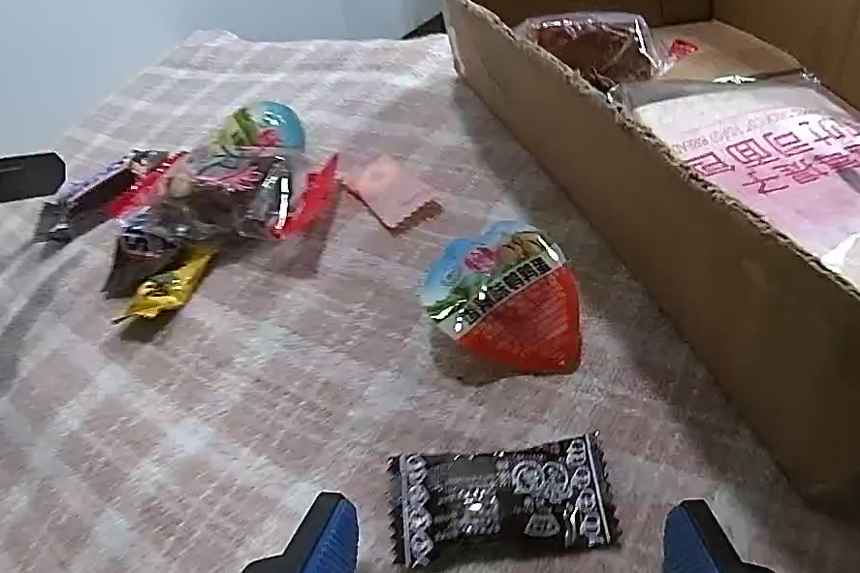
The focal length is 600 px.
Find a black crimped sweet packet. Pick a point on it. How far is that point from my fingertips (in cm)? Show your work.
Where the fingertips would meet: at (511, 518), depth ≈ 12.9 cm
Black crimped sweet packet: at (500, 499), depth ≈ 13.0 cm
Ahead = object depth - fingertip depth = 13.0 - 12.9 = 0.1 cm
Right of the fingertips ≈ -0.2 cm
Down from the fingertips ≈ -0.4 cm
Total distance = √(ahead² + right² + down²) = √(0.1² + (-0.2)² + (-0.4)²) = 0.5 cm
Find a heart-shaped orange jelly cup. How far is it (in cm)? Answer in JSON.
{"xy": [508, 305], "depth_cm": 15.7}
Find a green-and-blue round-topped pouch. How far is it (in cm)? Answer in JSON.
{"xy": [258, 127], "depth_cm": 22.5}
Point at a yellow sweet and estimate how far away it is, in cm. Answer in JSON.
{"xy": [164, 285], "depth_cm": 19.1}
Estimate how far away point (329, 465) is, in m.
0.149
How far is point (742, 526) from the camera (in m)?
0.128
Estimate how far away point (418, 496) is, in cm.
13.4
